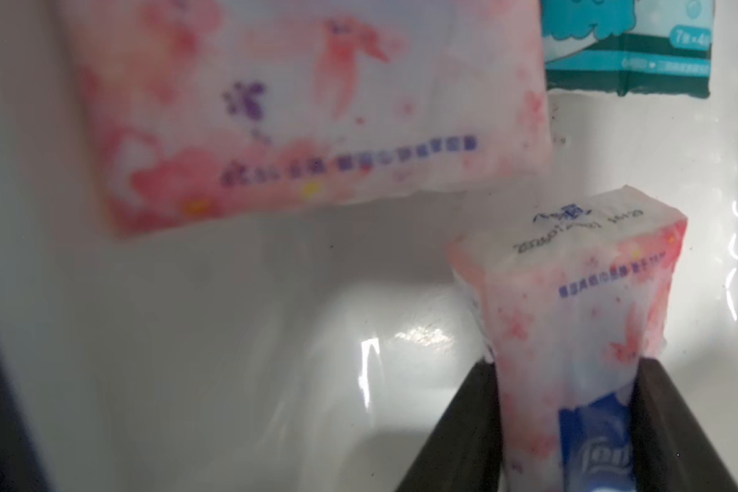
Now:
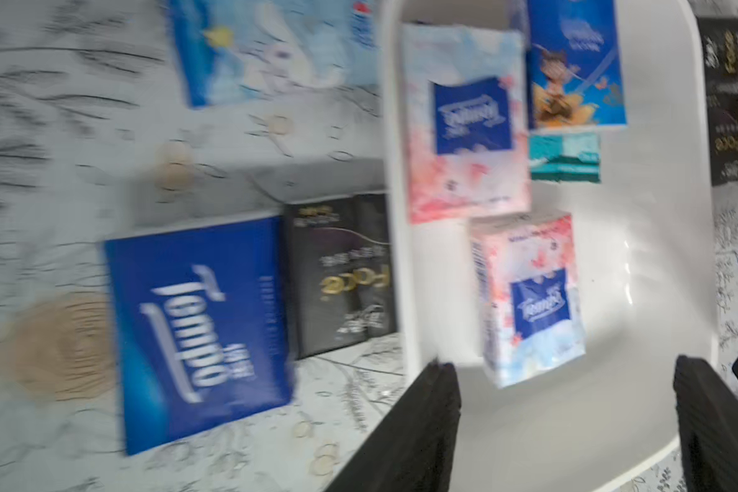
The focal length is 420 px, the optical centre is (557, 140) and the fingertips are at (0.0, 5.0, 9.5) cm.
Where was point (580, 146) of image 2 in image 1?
[675, 11]
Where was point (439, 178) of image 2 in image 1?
[191, 72]
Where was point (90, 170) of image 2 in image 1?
out of view
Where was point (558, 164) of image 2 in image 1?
[622, 53]
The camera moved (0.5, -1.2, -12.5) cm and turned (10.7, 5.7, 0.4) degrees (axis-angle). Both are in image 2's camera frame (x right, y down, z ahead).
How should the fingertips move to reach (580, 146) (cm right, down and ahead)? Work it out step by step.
In image 1: (675, 11)
Lens distortion: small, but non-square pixels can throw off triangulation
Depth ≈ 22.9 cm
Right of the camera = (x − centre x) × depth ÷ focal length = (580 − 557) × 22.9 ÷ 420 = 1.3 cm
Down from the camera = (y − centre y) × depth ÷ focal length = (146 − 140) × 22.9 ÷ 420 = 0.3 cm
From the fingertips = (right, down, depth) − fingertips = (1.3, 0.3, 22.9) − (0.0, 5.0, 9.5) = (1.3, -4.7, 13.4) cm
Between the fingers? no
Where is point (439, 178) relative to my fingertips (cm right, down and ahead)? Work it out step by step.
In image 1: (191, 72)
Lens distortion: small
Without the rotation = (191, 72) rotated by (-10.7, -5.7, -0.4) degrees = (116, 151)
Parallax in x = 116 − 439 = -323 px
Pixels from centre = 116 − 557 = -441 px
Depth = (focal length × move right − pixels from centre × move ahead) ÷ parallax = (420 × 0.5 − (-441) × (-12.5)) ÷ (-323) = (210 − 5512.5) ÷ (-323) = -5302.5 ÷ (-323) = 16.4 cm
Right of the camera = (x − centre x) × depth ÷ focal length = (439 − 557) × 16.4 ÷ 420 = -4.6 cm
Down from the camera = (y − centre y) × depth ÷ focal length = (178 − 140) × 16.4 ÷ 420 = 1.5 cm
From the fingertips = (right, down, depth) − fingertips = (-4.6, 1.5, 16.4) − (0.0, 5.0, 9.5) = (-4.6, -3.5, 6.9) cm
Between the fingers? no
